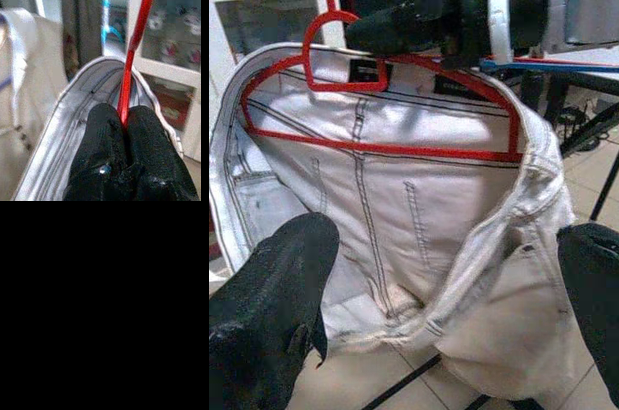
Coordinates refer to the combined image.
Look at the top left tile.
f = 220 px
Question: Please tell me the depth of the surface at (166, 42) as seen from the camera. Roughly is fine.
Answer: The range from the camera to the surface at (166, 42) is 35 in.

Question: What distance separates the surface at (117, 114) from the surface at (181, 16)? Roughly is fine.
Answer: The estimated distance from the surface at (181, 16) to the surface at (117, 114) is 34 in.

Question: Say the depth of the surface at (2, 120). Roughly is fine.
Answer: The z-distance from the camera to the surface at (2, 120) is 12 in.

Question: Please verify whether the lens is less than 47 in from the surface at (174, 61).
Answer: Yes

